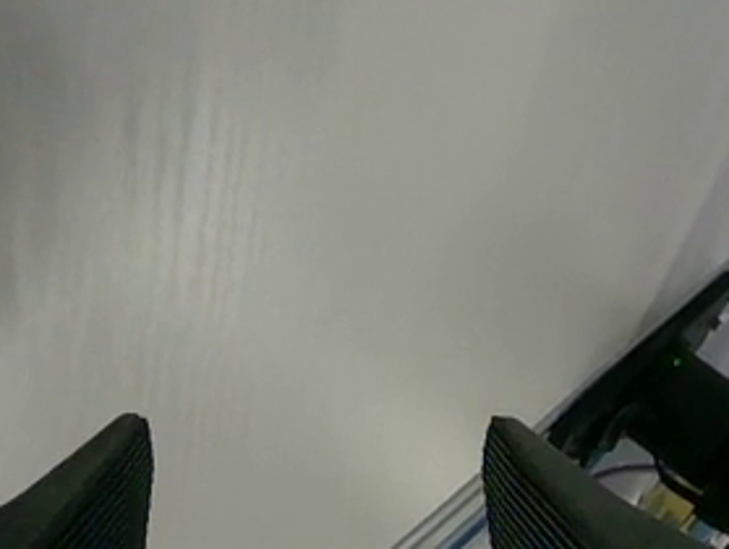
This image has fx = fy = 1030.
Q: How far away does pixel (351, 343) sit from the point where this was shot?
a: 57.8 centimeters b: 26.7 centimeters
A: b
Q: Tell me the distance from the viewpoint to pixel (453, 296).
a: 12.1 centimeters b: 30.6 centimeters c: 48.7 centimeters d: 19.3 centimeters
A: b
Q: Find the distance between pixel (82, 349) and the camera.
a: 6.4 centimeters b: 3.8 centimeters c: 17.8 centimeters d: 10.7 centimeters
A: c
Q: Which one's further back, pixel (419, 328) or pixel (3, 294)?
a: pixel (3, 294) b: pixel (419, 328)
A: b
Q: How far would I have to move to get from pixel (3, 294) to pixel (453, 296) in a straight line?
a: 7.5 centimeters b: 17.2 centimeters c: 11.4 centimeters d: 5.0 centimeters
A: b
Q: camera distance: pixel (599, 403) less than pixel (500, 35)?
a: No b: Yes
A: a
